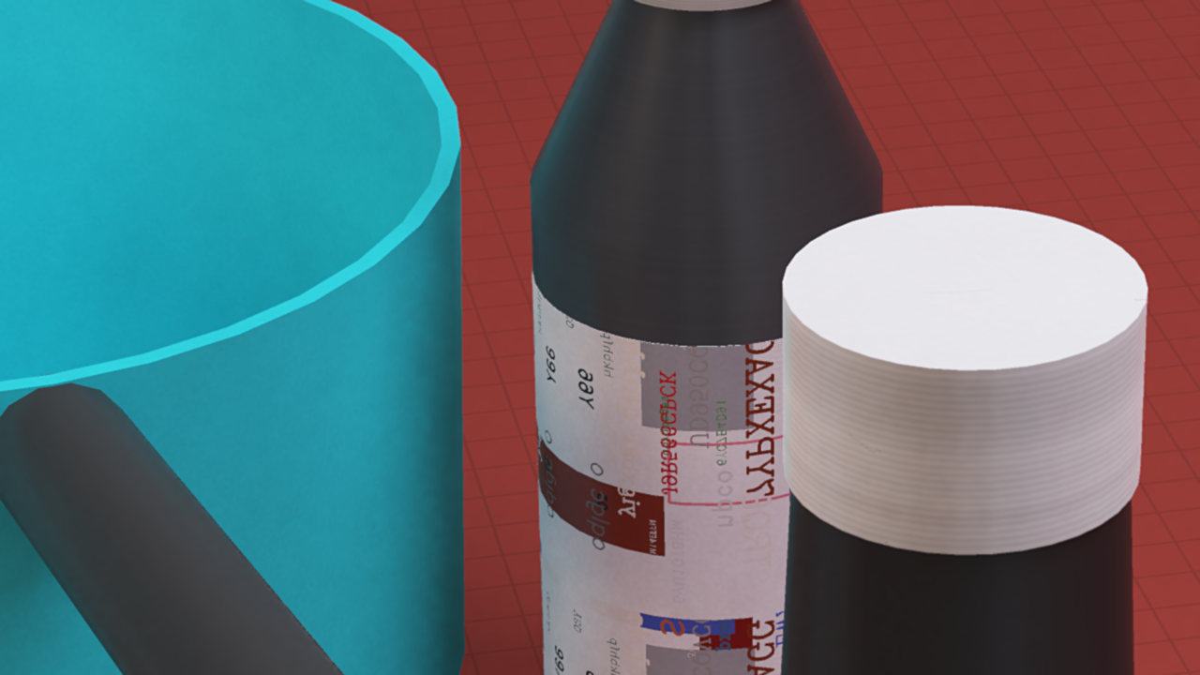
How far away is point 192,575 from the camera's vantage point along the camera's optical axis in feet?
1.86

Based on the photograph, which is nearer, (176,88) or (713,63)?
(713,63)

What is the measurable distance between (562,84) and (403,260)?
284mm

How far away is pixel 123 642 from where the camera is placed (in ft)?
1.87

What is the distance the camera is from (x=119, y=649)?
0.57 meters

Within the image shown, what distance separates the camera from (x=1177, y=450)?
0.82 meters

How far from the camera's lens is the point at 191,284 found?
2.669 ft

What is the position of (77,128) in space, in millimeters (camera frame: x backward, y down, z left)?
(-806, -38, 94)

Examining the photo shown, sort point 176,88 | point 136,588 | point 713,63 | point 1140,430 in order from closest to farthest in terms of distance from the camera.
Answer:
point 1140,430 < point 136,588 < point 713,63 < point 176,88

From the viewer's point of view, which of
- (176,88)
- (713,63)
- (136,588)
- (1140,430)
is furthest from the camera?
(176,88)

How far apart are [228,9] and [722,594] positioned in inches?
6.44

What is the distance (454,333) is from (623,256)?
0.229 feet

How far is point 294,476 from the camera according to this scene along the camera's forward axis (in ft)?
2.23

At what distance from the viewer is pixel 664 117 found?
656 mm

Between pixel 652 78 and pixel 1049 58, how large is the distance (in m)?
0.33

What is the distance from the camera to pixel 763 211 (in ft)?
2.16

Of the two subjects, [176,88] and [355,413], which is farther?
[176,88]

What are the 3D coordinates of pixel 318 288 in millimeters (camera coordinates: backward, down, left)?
(-675, -7, 42)

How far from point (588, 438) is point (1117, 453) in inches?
12.39

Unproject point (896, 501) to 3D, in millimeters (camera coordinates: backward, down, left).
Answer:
(-364, 13, -24)

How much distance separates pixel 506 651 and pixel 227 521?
0.328 feet

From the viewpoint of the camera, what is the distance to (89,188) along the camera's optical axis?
0.81m

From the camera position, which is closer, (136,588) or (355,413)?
(136,588)
